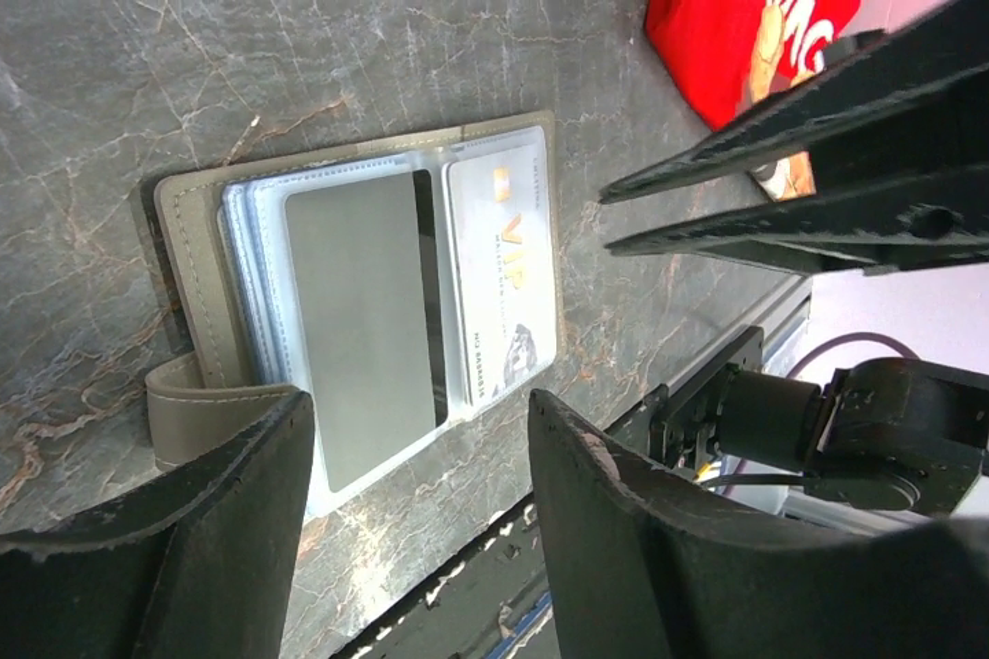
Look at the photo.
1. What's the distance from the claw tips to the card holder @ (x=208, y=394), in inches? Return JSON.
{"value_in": 2.0}
